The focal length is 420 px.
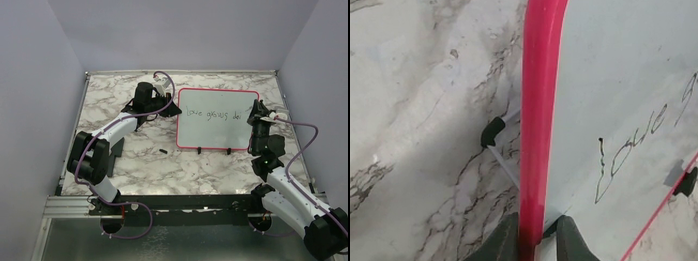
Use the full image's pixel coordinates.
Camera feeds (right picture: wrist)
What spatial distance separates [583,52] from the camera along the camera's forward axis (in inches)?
3.97

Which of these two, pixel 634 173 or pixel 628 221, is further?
pixel 628 221

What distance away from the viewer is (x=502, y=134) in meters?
0.339

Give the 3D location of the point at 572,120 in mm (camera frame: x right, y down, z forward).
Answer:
(13, -3, 115)

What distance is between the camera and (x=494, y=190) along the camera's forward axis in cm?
32.2

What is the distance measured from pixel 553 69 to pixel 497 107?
0.835 ft

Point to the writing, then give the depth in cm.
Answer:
(658, 116), 19.8 cm

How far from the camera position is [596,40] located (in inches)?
4.09

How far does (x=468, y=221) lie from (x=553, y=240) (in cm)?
16.8

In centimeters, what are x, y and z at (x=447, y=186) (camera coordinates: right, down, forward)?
(-5.4, 4.1, 30.4)

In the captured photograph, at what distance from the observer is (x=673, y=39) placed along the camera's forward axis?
15.8 centimetres

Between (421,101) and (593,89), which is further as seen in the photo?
(421,101)

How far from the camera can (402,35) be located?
32.0 cm

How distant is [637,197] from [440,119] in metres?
0.154

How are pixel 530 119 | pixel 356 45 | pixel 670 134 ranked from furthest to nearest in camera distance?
pixel 356 45
pixel 670 134
pixel 530 119

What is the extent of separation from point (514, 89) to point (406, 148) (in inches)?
4.12

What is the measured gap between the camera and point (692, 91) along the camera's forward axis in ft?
0.780

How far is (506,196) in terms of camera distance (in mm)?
326
